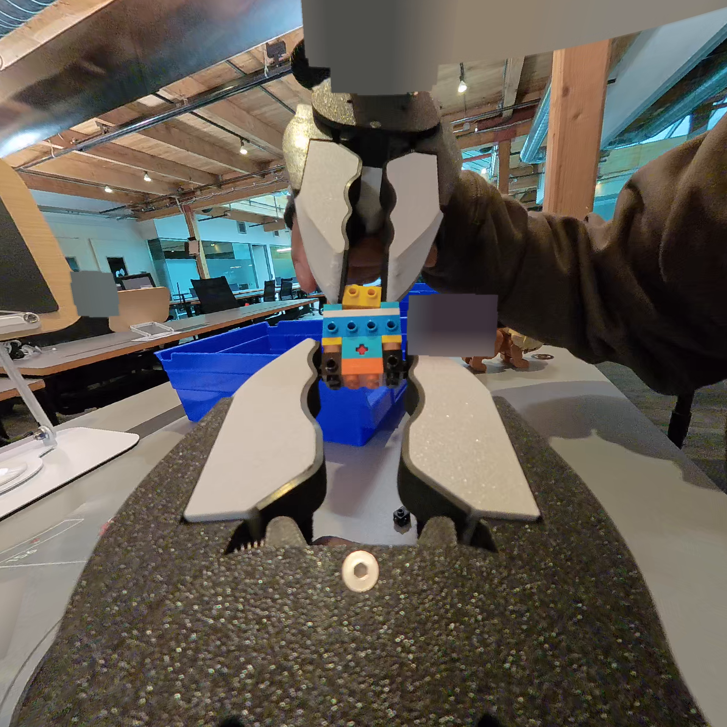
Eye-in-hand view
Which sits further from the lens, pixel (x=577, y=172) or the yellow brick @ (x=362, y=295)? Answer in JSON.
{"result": "pixel (x=577, y=172)"}
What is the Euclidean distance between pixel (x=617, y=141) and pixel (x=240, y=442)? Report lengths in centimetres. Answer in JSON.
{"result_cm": 639.4}
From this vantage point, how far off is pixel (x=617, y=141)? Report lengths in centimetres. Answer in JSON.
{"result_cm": 430.1}
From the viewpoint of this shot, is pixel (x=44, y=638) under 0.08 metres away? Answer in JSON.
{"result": false}
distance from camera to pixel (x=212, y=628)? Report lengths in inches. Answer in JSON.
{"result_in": 1.7}
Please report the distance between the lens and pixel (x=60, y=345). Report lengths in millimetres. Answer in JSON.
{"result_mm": 1829}
